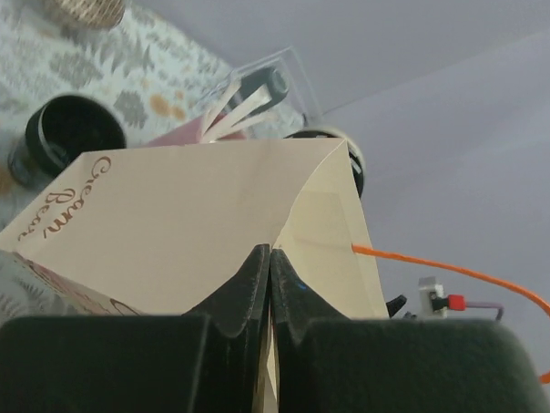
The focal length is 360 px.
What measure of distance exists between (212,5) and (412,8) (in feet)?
1.315

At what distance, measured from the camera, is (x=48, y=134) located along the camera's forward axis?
0.394 meters

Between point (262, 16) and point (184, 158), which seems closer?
point (184, 158)

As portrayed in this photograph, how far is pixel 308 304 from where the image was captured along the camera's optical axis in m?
0.084

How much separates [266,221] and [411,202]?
0.795 m

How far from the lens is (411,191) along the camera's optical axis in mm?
893

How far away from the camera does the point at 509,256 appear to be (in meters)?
0.749

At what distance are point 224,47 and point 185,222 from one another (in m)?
0.691

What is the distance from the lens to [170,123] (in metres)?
0.622

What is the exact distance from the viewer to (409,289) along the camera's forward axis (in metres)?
0.853

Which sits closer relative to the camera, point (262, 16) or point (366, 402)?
point (366, 402)

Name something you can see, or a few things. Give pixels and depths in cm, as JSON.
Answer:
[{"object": "tan paper bag", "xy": [198, 217], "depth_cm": 18.6}, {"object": "lidless black cup", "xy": [66, 143], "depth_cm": 41.0}]

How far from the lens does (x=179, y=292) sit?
163mm

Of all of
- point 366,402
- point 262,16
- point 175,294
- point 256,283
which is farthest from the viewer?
point 262,16

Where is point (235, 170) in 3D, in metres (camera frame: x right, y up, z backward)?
(-0.022, 0.020, -0.198)

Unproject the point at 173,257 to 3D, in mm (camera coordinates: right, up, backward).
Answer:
(-50, -25, -177)

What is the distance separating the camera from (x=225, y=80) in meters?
0.780

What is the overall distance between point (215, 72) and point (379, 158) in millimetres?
476
